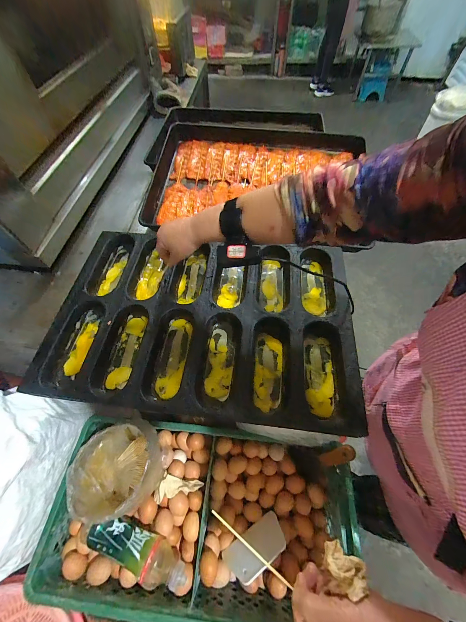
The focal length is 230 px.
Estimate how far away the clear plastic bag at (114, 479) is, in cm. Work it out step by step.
Endpoints: (114, 424), (114, 519)
Physical size ~ 21.2 cm
Apparent size = 519 - 424 = 95 px
Depth = focal length * physical size / apparent size = 230 * 21.2 / 95 = 51.3 cm
